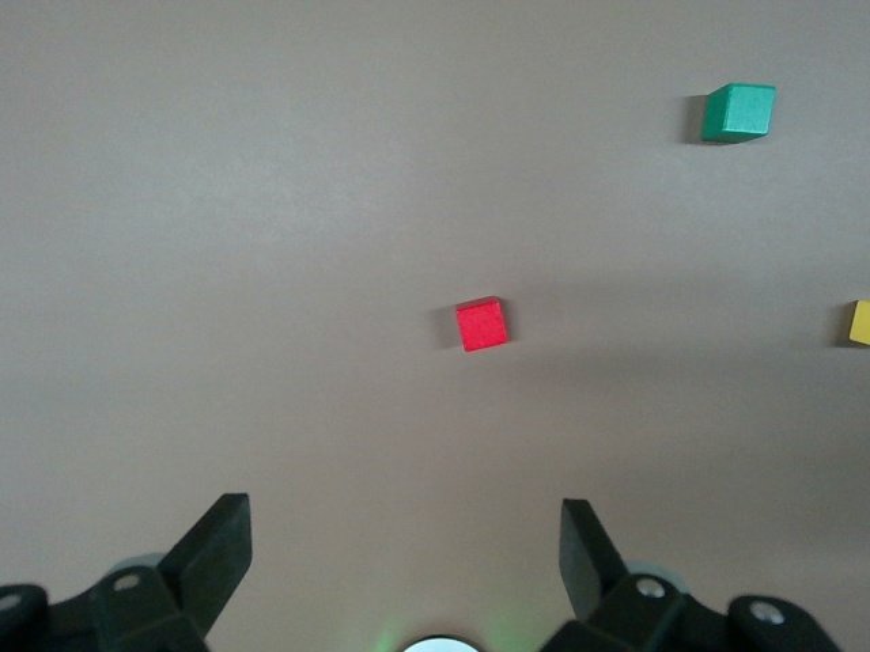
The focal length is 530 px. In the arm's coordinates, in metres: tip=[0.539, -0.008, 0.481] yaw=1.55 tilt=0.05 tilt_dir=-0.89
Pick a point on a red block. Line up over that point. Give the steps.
Red block: at (479, 318)
Going straight down, the gripper lands at: (445, 336)
Offset right in the image ≈ 0.040 m
Offset up in the image ≈ 0.026 m
Image right, in the arm's axes = (cos(yaw), sin(yaw)) = (cos(1.55), sin(1.55)) = (0.021, 1.000)
Image up, in the arm's axes = (-sin(yaw), cos(yaw)) = (-1.000, 0.021)
Move = offset right × image right + offset up × image up = 0.040 × (0.021, 1.000) + 0.026 × (-1.000, 0.021) = (-0.025, 0.041) m
New position = tip + move = (0.539, -0.008) + (-0.025, 0.041) = (0.514, 0.033) m
Distance to move = √((-0.025)² + 0.041²) = 0.048 m
Lined up already (within 0.02 m)? 0.048 ≥ 0.02, so no
